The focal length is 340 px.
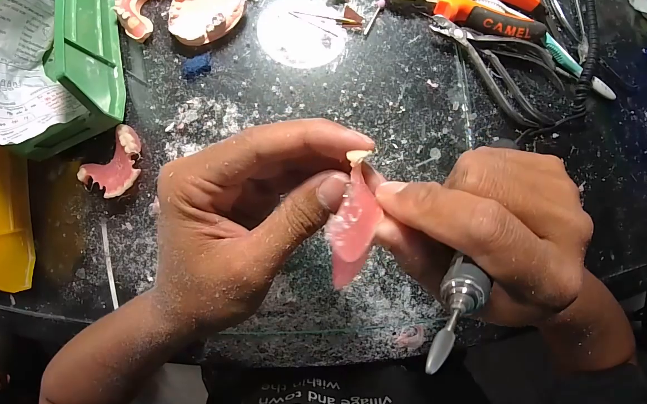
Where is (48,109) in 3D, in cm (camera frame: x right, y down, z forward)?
(-20.9, -7.2, 19.2)

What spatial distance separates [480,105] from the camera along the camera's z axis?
9.82 inches

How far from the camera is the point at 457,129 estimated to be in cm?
25.0

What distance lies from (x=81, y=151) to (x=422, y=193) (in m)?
0.272

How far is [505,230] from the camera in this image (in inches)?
3.66

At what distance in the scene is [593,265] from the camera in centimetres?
26.1

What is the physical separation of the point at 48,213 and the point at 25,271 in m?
0.063

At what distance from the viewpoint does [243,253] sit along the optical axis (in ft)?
0.429

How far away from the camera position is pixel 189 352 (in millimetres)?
252

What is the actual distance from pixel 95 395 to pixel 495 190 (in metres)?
0.282

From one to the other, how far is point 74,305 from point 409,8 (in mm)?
396

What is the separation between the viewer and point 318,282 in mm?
252

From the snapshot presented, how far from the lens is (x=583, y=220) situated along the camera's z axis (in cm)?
9.8

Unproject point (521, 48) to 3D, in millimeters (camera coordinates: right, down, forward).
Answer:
(177, -133, 242)

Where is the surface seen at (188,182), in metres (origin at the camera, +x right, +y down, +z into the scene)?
(-0.053, -0.008, 0.128)

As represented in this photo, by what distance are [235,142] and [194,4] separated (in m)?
0.173

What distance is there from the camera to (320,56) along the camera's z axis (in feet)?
2.154
